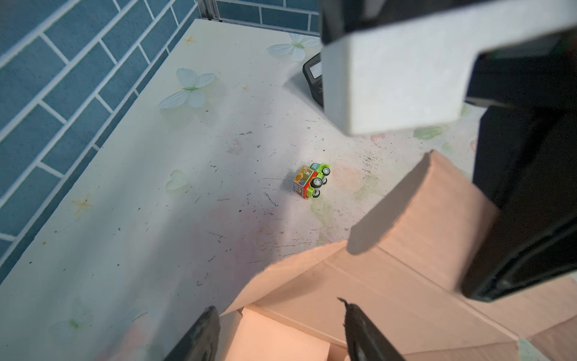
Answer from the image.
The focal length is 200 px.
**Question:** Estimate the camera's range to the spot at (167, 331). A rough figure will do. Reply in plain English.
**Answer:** From where the picture was taken, the spot at (167, 331) is about 23 cm away.

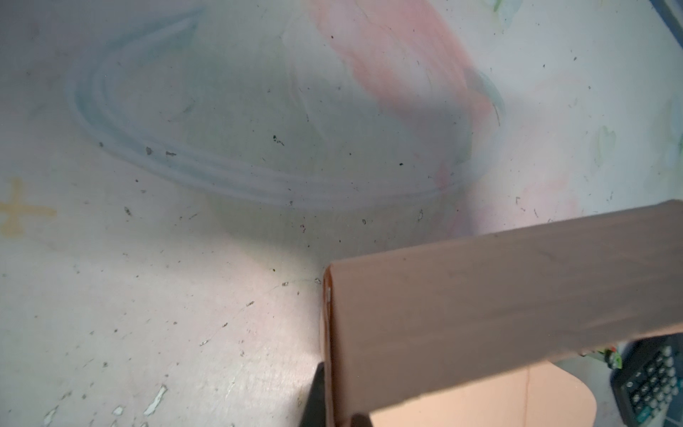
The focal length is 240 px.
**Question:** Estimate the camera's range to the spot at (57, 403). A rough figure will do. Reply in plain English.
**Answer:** From where the picture was taken, the spot at (57, 403) is about 12 cm away.

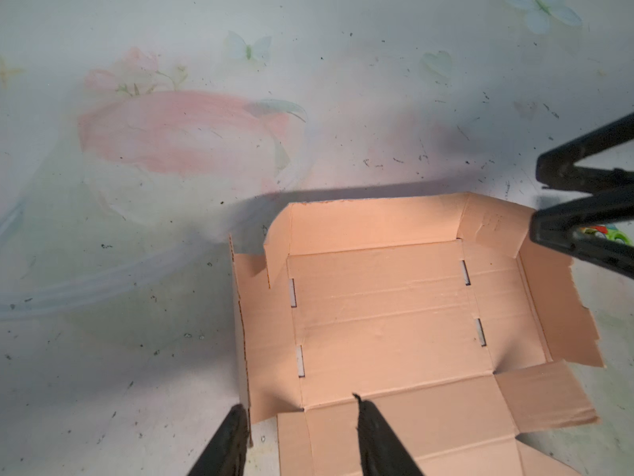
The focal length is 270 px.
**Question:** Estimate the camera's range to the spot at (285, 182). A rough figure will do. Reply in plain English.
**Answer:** From where the picture was taken, the spot at (285, 182) is about 23 cm away.

